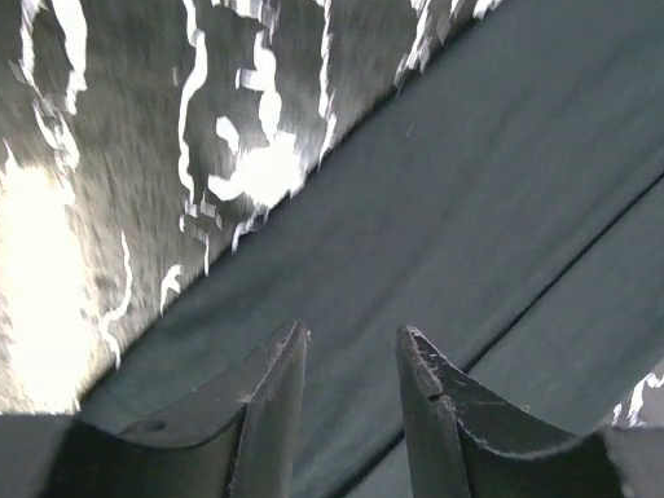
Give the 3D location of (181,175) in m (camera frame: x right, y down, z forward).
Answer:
(-0.060, -0.030, 0.208)

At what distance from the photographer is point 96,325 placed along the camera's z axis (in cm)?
21.2

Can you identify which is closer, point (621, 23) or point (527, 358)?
point (621, 23)

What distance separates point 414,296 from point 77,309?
154mm

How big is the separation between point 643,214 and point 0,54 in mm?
324

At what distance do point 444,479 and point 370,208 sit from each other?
0.171 meters

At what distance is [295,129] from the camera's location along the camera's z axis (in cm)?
21.7

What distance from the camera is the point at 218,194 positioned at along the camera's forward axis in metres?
0.214

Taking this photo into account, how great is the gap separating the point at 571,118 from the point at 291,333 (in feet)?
0.686

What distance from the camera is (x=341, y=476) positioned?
0.272m

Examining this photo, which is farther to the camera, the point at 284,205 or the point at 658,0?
the point at 658,0

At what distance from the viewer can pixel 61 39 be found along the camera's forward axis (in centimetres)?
18.5

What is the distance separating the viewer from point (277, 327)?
0.238 metres

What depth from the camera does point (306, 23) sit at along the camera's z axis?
0.208 m

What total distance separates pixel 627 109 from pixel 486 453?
0.909 feet

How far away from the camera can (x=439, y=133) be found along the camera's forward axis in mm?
239

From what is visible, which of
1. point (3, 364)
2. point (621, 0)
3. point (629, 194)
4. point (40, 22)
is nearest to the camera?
point (40, 22)

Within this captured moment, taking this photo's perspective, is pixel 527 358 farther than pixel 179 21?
Yes

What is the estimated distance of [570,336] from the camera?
0.299 meters

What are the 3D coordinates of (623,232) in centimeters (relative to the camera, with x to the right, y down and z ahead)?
(17.3, -1.0, 29.1)

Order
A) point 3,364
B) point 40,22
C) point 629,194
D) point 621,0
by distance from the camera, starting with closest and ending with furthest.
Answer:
point 40,22
point 3,364
point 621,0
point 629,194

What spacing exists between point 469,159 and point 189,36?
136 millimetres

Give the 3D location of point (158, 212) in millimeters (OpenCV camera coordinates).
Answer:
(-70, -15, 209)
